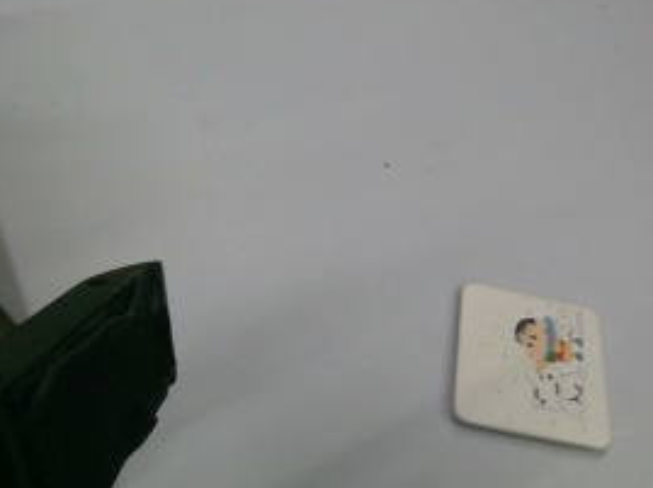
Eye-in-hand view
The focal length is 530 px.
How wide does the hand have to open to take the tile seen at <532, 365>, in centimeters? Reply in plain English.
From the image, the width of the tile seen at <532, 365> is estimated at 5.7 centimeters.
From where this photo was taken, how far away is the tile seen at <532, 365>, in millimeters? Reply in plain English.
From the lens, the tile seen at <532, 365> is about 192 millimeters away.
